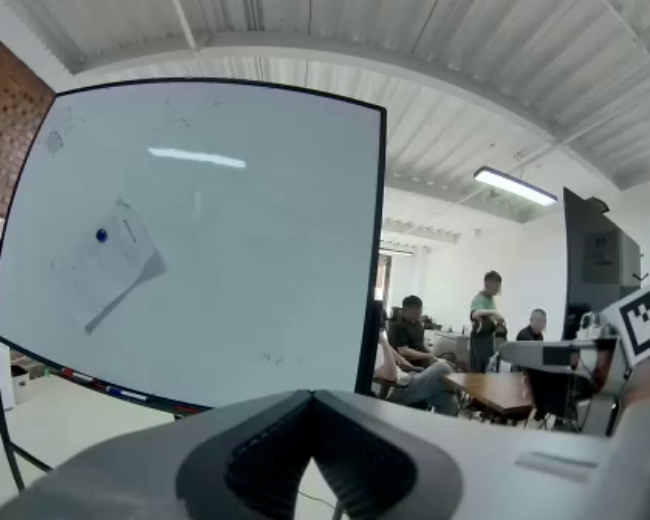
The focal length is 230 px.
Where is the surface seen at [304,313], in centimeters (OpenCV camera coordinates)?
(-4.9, 12.7, 54.3)

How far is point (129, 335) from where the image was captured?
0.454 metres

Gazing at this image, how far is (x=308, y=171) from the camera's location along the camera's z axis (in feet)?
1.867

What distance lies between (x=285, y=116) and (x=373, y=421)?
67.5 cm

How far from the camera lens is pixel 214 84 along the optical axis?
53.7 centimetres

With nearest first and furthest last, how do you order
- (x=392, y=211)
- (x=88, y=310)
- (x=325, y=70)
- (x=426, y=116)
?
1. (x=88, y=310)
2. (x=325, y=70)
3. (x=426, y=116)
4. (x=392, y=211)

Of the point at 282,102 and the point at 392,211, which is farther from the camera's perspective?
the point at 392,211

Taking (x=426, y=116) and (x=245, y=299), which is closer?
(x=245, y=299)

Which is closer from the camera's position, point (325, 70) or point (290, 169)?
point (290, 169)

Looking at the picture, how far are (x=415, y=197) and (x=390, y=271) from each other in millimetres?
1447

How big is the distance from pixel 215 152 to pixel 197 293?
358 mm

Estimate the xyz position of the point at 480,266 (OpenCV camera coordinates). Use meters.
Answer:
(2.780, 0.104, 3.827)

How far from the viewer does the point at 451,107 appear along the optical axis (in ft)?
6.077

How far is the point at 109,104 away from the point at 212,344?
789mm

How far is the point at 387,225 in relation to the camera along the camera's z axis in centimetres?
416.2

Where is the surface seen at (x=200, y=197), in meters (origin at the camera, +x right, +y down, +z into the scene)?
(-0.302, -0.157, 0.516)

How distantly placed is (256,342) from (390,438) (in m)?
0.511

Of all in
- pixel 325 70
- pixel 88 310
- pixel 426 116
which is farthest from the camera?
pixel 426 116

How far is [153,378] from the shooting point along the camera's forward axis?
456 mm

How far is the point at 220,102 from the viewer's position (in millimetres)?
537

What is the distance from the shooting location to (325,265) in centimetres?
56.0

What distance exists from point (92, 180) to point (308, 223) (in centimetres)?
62.6

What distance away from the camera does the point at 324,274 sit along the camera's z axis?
558 millimetres
